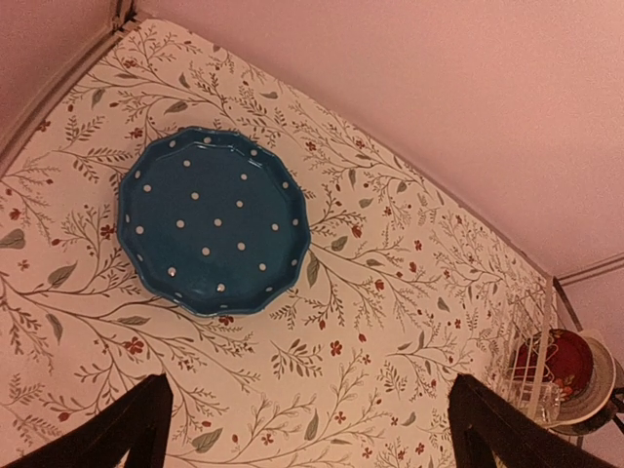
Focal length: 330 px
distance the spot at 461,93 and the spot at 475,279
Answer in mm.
My estimate is 315 mm.

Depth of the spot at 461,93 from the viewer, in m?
The spot at 461,93 sits about 0.415 m away.

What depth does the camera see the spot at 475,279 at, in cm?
53.1 cm from the camera.

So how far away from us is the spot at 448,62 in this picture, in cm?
I'd estimate 38.1 cm.

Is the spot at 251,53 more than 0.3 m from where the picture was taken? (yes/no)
yes

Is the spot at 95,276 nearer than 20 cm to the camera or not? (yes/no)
no

